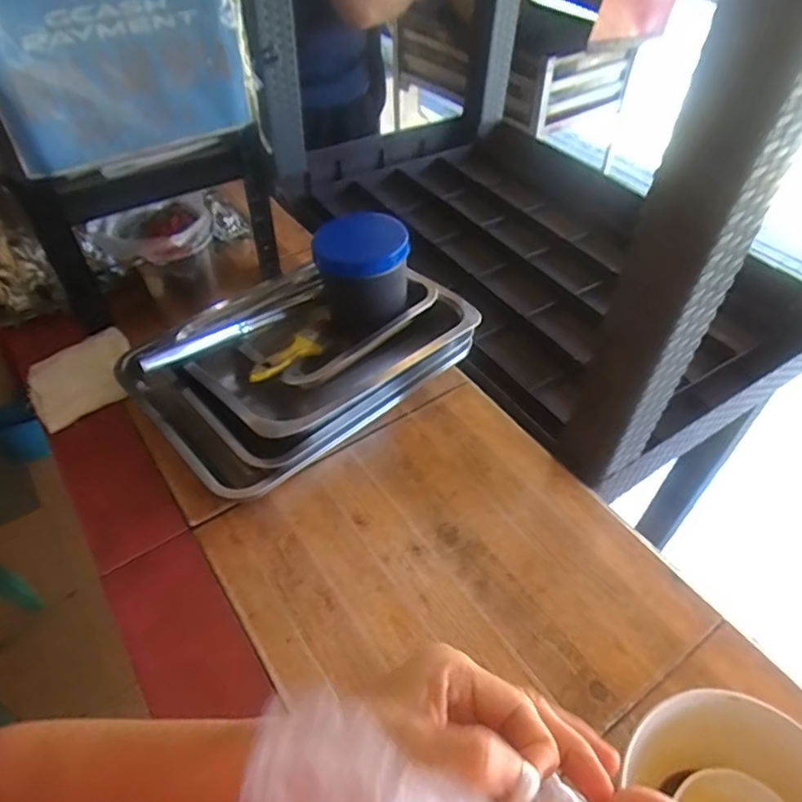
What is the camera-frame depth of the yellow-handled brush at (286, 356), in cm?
70.5
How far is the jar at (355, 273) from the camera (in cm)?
74.4
